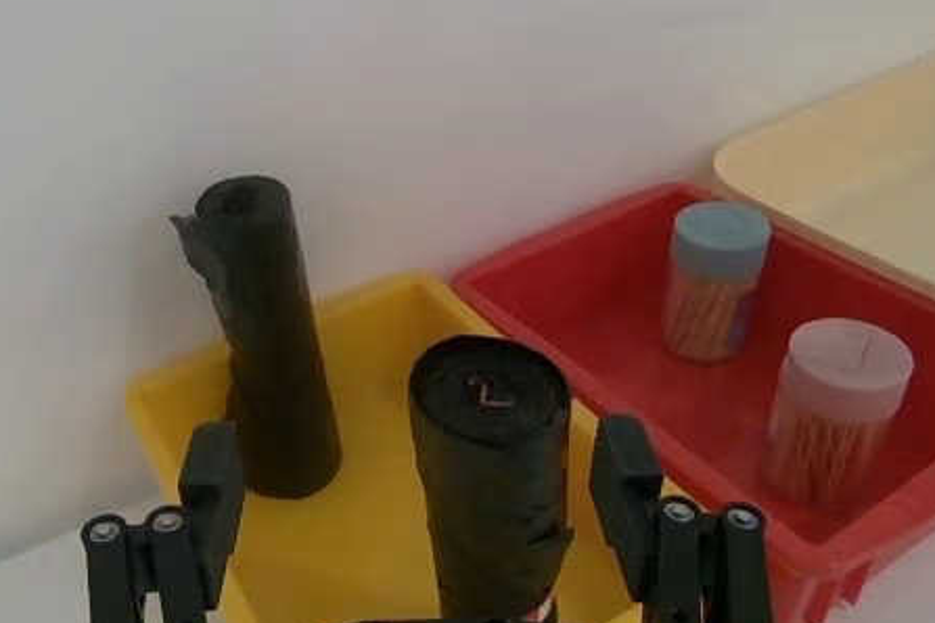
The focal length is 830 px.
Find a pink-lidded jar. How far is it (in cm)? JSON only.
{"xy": [846, 368], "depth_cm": 35.0}
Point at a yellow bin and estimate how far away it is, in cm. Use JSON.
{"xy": [335, 557], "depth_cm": 40.3}
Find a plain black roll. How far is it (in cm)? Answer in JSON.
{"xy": [241, 243], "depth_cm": 34.0}
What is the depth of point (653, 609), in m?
0.140
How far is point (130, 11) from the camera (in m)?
0.312
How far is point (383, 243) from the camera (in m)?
0.436
